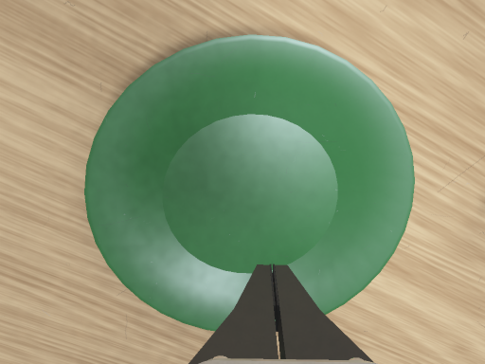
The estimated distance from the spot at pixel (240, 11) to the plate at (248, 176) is 11 centimetres.
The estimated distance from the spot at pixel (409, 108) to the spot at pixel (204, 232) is 17 centimetres.
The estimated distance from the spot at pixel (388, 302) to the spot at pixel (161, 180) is 23 centimetres.
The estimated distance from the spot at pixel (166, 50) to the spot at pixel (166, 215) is 12 centimetres.
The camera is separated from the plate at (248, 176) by 24 centimetres.
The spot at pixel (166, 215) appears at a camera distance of 25 centimetres.
